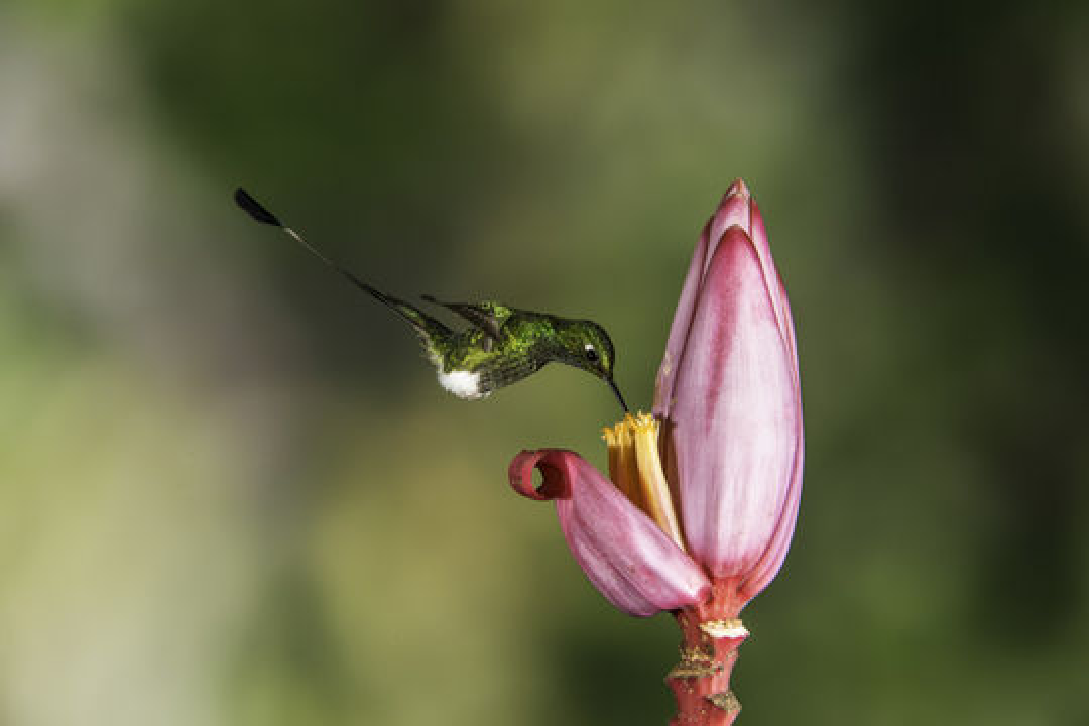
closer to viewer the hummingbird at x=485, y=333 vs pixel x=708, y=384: pixel x=708, y=384
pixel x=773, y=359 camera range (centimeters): 35.3
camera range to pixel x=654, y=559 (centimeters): 34.9
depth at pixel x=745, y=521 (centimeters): 35.3
